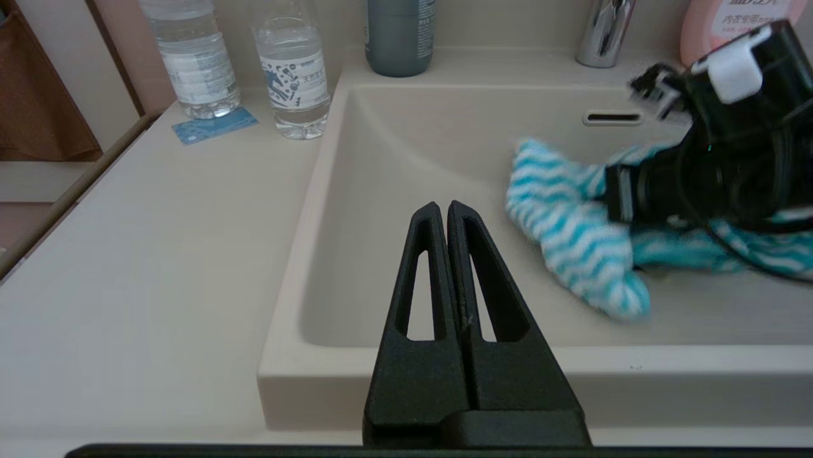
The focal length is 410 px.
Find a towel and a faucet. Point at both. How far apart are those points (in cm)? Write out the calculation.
Towel: at (594, 250), depth ≈ 34.7 cm
Faucet: at (605, 45), depth ≈ 47.4 cm
Difference in the image plane ≈ 24.4 cm
Depth difference = 47.4 − 34.7 = 12.7 cm
Total distance = √(difference in the image plane² + depth difference²) = √(24.4² + 12.7²) = 27.5 cm
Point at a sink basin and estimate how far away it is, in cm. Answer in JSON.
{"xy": [701, 367], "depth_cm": 19.4}
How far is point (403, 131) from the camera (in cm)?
47.1
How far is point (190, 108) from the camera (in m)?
0.487
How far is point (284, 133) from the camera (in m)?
0.465
